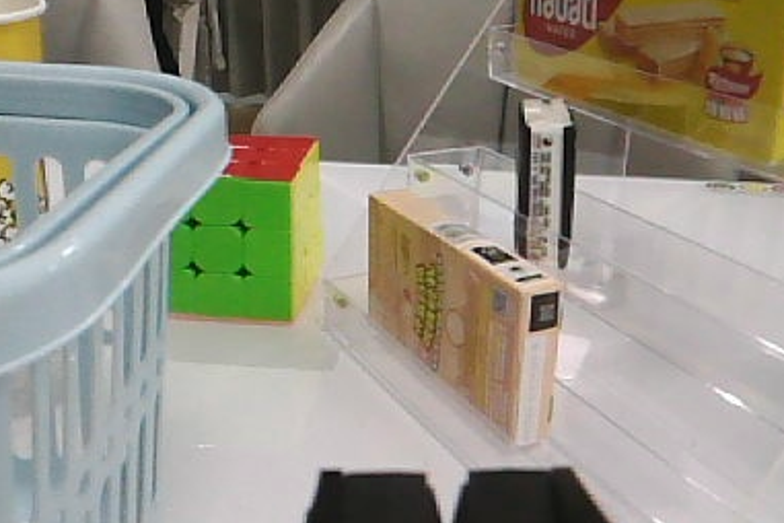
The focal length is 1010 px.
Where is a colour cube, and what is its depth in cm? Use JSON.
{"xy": [247, 231], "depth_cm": 58.3}
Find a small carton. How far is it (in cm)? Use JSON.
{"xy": [464, 307], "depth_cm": 49.7}
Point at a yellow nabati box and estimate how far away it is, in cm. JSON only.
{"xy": [684, 19], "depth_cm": 46.0}
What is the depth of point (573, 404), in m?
0.529
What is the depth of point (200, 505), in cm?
44.3
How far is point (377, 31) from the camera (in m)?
1.079
